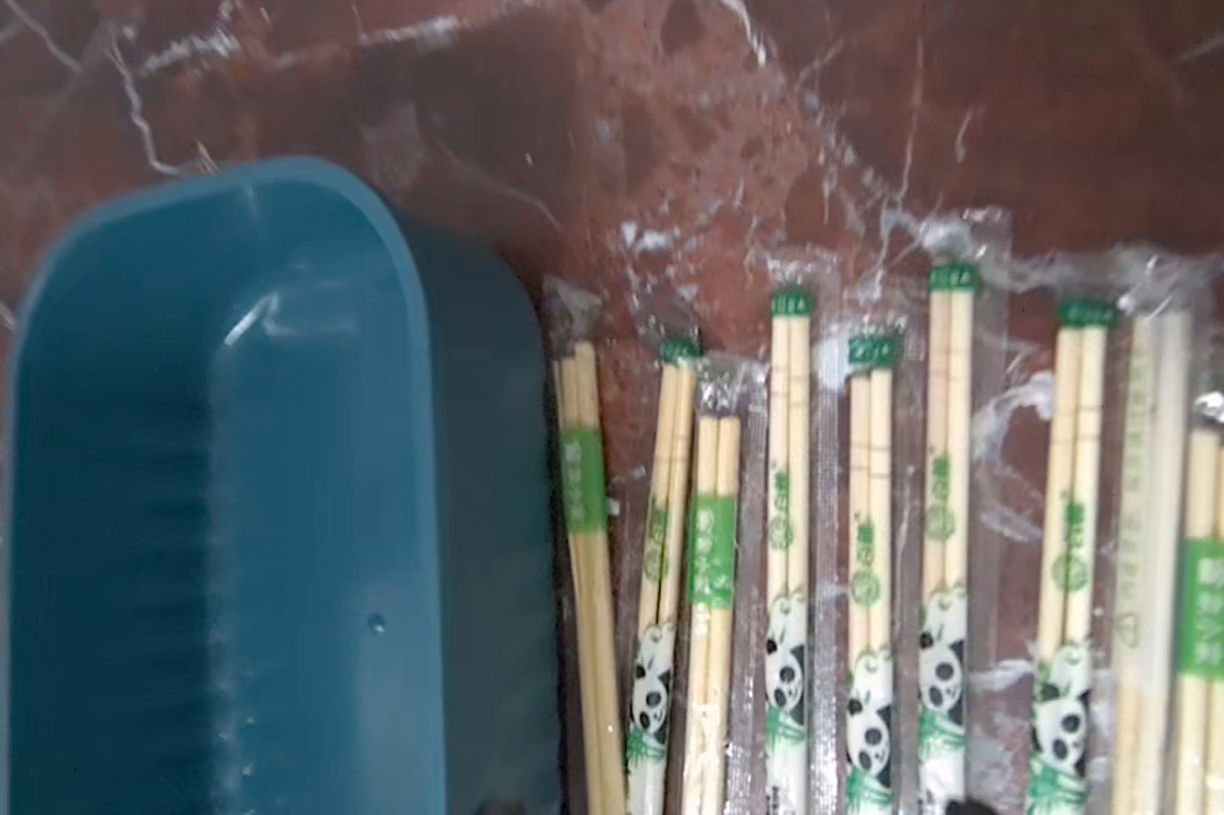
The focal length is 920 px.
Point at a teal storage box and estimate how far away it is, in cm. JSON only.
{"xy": [278, 644], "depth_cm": 30.6}
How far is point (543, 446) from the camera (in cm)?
26.2
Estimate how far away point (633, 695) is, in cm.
25.3
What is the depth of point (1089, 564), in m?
0.21
